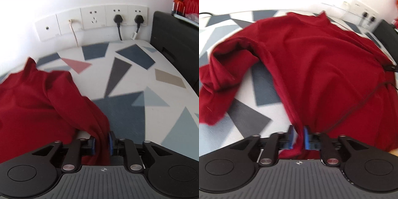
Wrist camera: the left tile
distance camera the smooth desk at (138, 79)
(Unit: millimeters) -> 258 mm
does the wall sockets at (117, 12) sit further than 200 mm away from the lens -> yep
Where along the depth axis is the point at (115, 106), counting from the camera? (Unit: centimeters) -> 21.7 cm
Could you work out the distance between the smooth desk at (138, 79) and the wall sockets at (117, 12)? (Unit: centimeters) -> 28.4 cm
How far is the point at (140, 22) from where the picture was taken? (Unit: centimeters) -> 35.3 cm
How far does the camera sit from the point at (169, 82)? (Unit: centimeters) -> 24.4 cm
